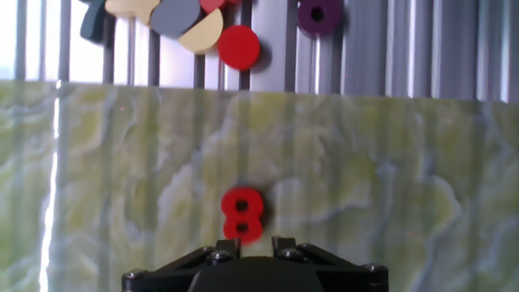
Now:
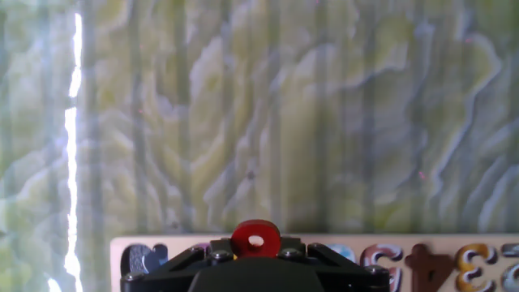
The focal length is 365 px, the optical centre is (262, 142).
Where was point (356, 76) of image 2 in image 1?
[321, 210]
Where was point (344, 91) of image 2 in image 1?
[308, 224]
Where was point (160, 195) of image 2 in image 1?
out of view
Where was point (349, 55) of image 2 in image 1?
[315, 189]
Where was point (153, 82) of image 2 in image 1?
[122, 204]
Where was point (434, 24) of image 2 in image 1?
[396, 165]
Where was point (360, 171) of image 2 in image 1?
out of view
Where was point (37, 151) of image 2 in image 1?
[2, 265]
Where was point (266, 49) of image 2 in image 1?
[234, 179]
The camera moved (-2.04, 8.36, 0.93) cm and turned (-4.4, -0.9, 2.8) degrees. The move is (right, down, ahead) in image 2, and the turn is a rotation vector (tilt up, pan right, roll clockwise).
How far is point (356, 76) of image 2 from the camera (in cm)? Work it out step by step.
Same point in image 1: (321, 210)
Lens distortion: small
Corrected for the turn = (321, 210) rotated by (4.4, 0.9, -2.8) degrees = (329, 178)
Disparity in y = 178 - 76 = 102 px
Pixels from centre = 178 - 142 = 36 px
Depth = (focal length × move down - pixels from centre × move ahead) / disparity = (365 × 8.36 - 36 × 0.93) / 102 = (3051.4 - 33.48) / 102 = 3017.92 / 102 = 29.6 cm
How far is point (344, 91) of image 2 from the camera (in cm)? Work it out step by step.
Same point in image 1: (308, 224)
Lens distortion: small
Corrected for the turn = (308, 224) rotated by (4.4, 0.9, -2.8) degrees = (316, 193)
Disparity in y = 193 - 91 = 102 px
Pixels from centre = 193 - 142 = 51 px
Depth = (focal length × move down - pixels from centre × move ahead) / disparity = (365 × 8.36 - 51 × 0.93) / 102 = (3051.4 - 47.43) / 102 = 3003.97 / 102 = 29.5 cm
